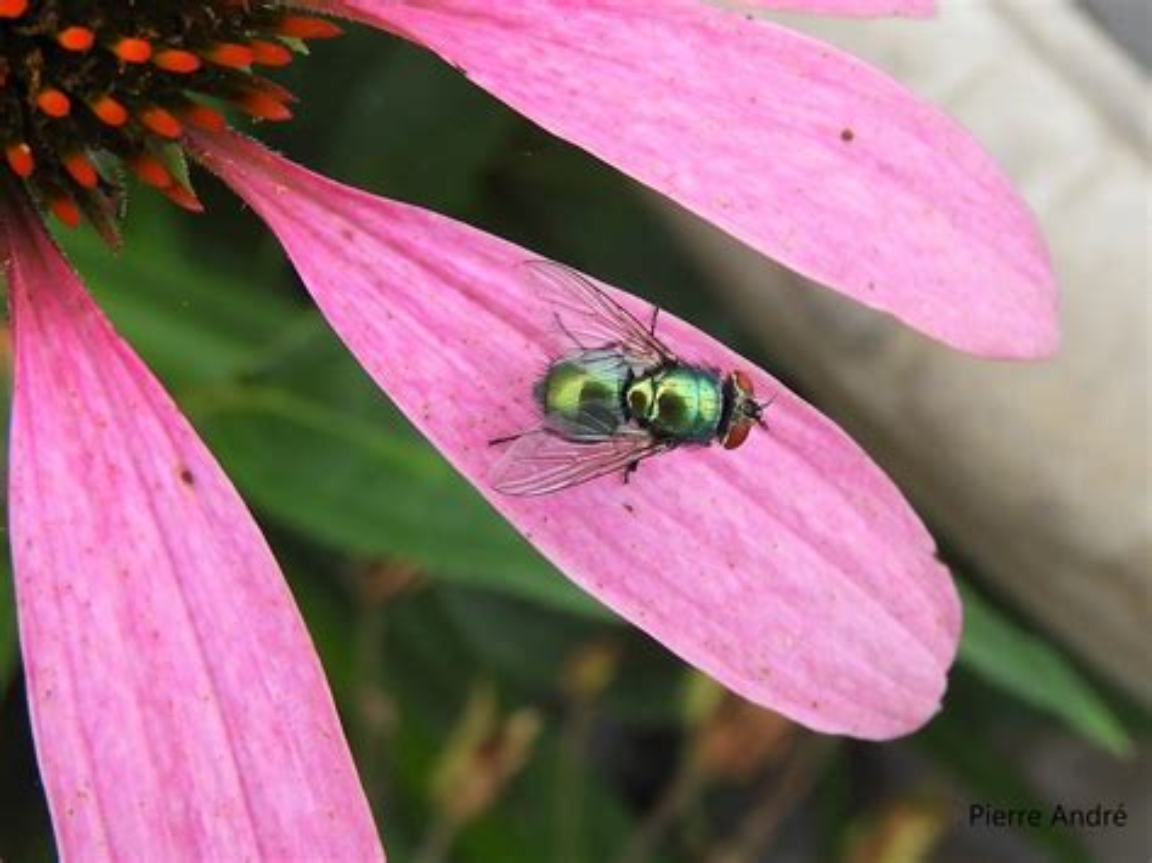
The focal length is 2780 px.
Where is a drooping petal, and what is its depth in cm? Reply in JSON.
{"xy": [684, 523], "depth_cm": 11.4}
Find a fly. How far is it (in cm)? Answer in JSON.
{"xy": [616, 395], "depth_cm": 11.5}
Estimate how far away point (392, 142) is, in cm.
17.0
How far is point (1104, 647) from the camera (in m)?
0.165
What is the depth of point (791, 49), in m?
0.119
